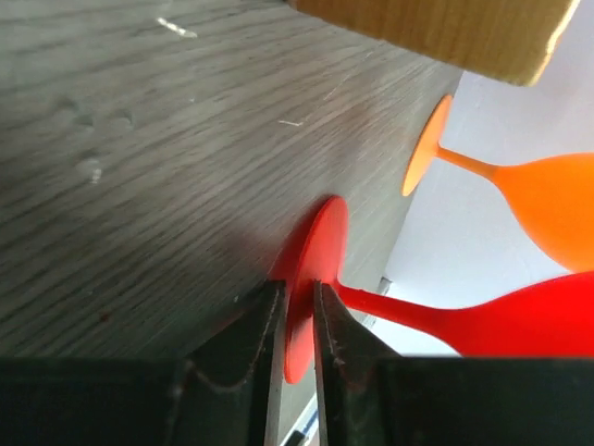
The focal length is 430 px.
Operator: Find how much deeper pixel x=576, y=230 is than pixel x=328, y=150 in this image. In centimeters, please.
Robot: About 10.8 cm
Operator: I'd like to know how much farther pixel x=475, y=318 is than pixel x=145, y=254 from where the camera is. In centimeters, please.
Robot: About 6.3 cm
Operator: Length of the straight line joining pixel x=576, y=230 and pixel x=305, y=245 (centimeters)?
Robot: About 19.0 cm
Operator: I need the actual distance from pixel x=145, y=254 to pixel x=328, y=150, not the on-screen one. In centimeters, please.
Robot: About 7.7 cm
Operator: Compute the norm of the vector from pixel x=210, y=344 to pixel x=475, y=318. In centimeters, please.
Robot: About 9.7 cm
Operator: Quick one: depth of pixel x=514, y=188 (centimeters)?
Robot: About 27.3 cm
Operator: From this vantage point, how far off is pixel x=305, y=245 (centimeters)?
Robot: About 14.9 cm
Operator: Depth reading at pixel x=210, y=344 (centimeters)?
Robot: About 8.9 cm
